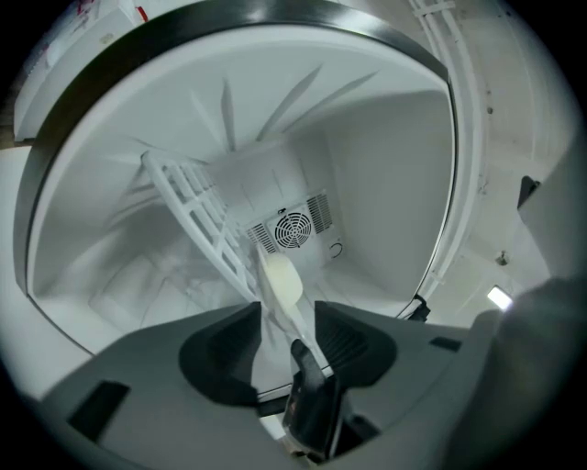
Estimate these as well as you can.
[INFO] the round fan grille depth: 28.1 cm
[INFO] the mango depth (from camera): No mango in view
